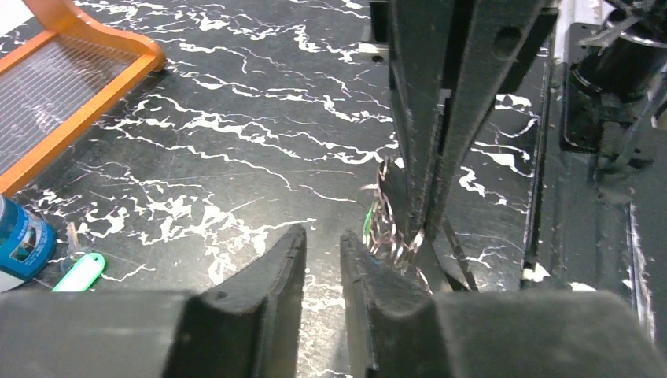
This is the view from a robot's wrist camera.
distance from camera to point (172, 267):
262mm.
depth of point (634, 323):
32mm.
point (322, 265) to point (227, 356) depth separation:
197mm.
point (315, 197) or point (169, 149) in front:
Point (315, 197).
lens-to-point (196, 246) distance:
271mm.
